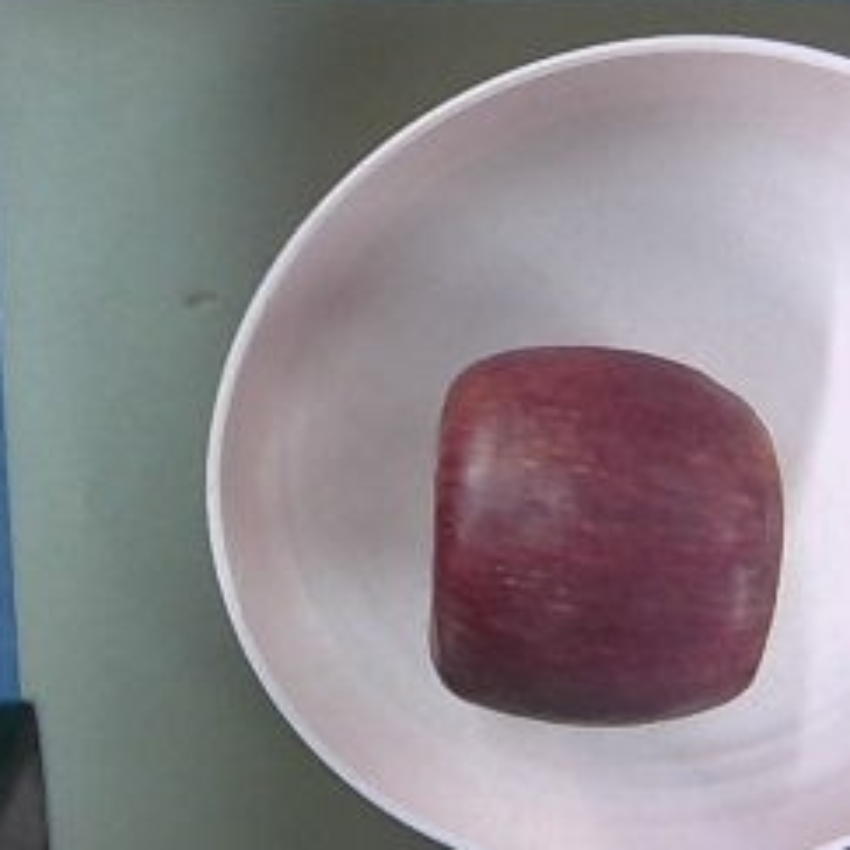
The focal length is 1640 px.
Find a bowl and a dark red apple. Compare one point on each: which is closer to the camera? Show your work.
Bowl: at (771, 215), depth ~ 34.8 cm
Dark red apple: at (606, 505), depth ~ 29.5 cm
Compare the depths: 29.5 < 34.8
Closer: dark red apple
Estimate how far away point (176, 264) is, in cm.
35.7
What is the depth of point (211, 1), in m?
0.339
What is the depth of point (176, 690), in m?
0.391
